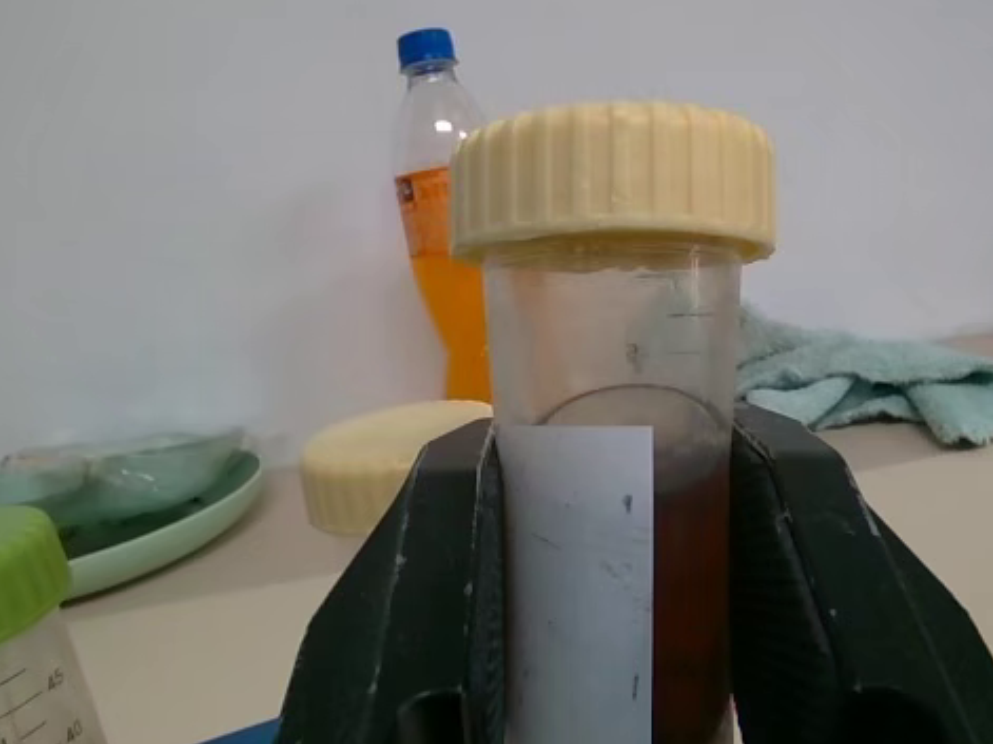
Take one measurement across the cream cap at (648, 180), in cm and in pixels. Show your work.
Actual span ~ 2.9 cm
Opposite edges: (452, 179), (772, 181)
Apparent span = sqrt((772 - 452)**2 + (181 - 179)**2) = 320 px
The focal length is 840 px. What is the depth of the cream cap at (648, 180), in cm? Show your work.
Depth = focal length * actual span / apparent span = 840 * 2.9 / 320 = 7.6 cm
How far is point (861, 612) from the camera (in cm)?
6.1
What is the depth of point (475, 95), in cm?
53.0
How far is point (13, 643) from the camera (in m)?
0.113
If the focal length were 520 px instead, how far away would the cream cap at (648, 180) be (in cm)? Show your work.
Depth = focal length * actual span / apparent span = 520 * 2.9 / 320 = 4.7 cm
